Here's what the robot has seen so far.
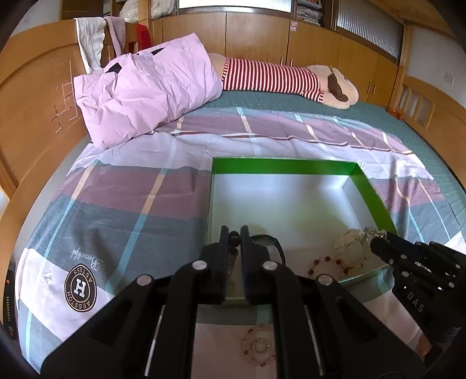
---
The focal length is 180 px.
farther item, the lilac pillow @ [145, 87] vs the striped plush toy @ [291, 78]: striped plush toy
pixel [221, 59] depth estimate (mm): 739
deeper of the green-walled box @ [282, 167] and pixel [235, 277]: green-walled box @ [282, 167]
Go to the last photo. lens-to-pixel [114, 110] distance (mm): 409
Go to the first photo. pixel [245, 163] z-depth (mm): 286
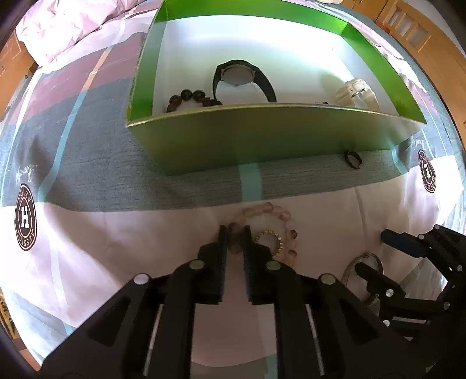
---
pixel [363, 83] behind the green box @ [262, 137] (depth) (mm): 36
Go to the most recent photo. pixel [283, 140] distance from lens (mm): 107
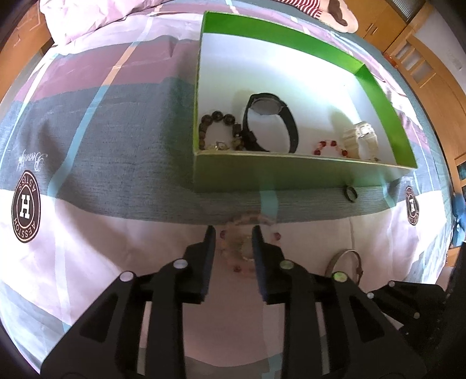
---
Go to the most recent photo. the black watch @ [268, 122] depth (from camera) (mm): 184
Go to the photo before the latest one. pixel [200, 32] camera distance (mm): 176
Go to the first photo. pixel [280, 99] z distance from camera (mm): 745
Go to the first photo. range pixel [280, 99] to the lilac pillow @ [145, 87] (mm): 584
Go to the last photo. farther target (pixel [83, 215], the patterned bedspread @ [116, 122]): patterned bedspread @ [116, 122]
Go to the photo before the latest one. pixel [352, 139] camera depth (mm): 121
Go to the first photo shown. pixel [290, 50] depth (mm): 842
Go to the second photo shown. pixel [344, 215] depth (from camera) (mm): 137
